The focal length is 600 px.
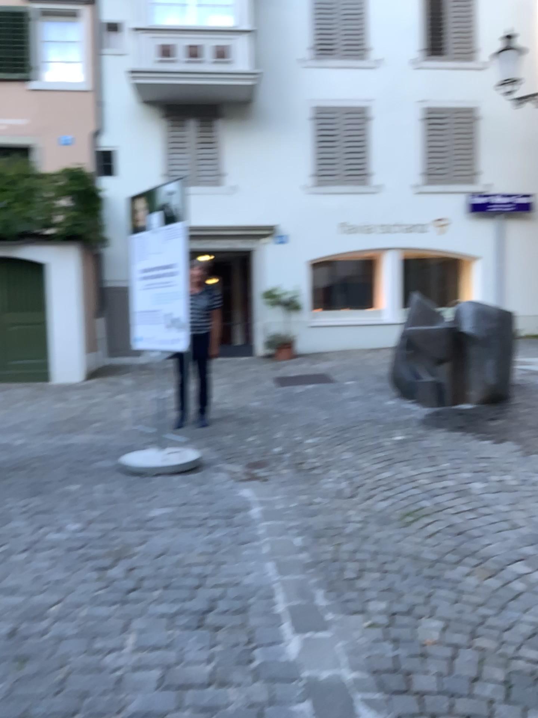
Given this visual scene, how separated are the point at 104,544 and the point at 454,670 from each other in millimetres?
1969

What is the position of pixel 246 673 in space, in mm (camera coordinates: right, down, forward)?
(-75, 1141, 2143)

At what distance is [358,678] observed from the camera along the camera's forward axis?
82.6 inches

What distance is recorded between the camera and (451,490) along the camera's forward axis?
157 inches

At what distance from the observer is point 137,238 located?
4.91 m

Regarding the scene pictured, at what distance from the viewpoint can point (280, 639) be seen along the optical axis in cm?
236

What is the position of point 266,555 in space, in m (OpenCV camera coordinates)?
(-0.01, 1.07, 3.16)

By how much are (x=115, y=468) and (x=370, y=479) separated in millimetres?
2027

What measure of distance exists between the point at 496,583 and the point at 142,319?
10.7ft

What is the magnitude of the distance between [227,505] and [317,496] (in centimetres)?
61

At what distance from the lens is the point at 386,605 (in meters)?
2.60

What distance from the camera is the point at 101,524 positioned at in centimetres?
363

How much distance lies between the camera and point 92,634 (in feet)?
7.94

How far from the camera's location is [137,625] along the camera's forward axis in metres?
2.47

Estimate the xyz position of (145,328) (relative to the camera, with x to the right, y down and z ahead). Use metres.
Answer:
(-1.00, -0.19, 4.93)

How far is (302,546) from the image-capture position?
326 cm
